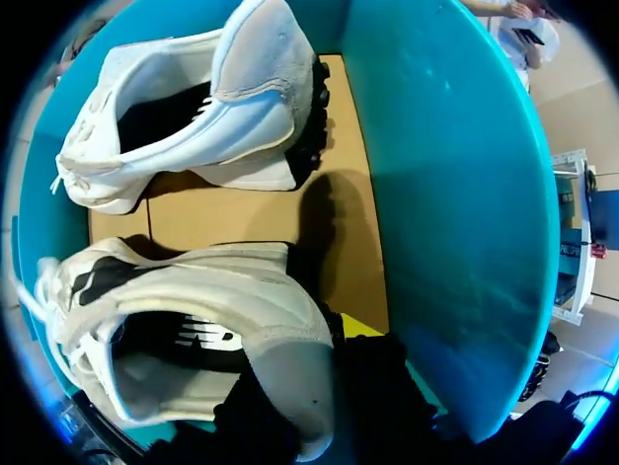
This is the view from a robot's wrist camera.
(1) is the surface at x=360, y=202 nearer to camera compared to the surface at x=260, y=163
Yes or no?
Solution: no
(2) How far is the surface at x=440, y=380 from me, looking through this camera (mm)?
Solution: 77 mm
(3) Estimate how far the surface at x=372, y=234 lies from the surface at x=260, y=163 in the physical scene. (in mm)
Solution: 99 mm
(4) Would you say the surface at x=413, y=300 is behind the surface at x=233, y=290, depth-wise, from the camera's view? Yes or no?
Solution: yes
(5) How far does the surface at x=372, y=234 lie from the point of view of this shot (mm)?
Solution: 159 mm
